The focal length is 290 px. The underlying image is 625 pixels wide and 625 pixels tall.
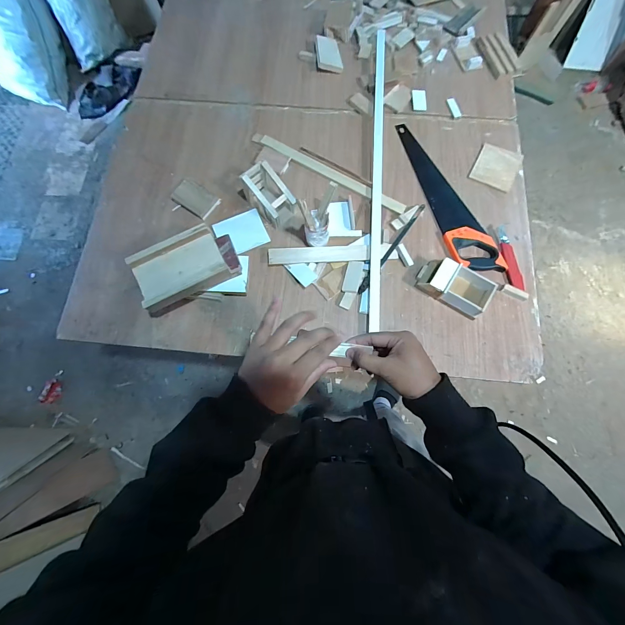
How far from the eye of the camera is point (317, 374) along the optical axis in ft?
1.190

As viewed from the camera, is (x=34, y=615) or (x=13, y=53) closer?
(x=34, y=615)

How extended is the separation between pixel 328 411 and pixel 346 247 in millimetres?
918

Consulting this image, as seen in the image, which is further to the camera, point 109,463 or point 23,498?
point 109,463

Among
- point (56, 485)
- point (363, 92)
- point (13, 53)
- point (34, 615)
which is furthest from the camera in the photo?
point (13, 53)

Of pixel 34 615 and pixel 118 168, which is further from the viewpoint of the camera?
pixel 118 168

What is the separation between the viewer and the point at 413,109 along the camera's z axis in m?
0.912

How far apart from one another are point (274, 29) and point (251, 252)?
820 millimetres

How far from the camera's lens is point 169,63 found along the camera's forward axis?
0.974 meters

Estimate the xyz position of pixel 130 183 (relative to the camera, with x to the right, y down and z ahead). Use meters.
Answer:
(-0.518, -0.367, 0.823)

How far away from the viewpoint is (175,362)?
4.718 feet

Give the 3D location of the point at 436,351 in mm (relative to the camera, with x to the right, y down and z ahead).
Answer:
(307, 95, 714)

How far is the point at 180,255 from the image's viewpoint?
26.37 inches

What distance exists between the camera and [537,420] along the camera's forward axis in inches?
53.55

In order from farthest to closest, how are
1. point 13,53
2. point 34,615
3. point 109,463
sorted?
point 13,53
point 109,463
point 34,615

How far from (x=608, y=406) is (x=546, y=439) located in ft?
1.074

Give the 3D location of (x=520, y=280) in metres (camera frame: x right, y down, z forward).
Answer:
(0.535, -0.082, 0.742)

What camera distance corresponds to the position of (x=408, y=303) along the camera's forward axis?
0.743 metres

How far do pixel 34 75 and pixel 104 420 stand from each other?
2.096 meters

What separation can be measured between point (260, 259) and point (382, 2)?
1.051 m

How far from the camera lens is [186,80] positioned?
96.4cm

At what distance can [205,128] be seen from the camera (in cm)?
90.2

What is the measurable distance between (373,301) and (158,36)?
1.185 meters
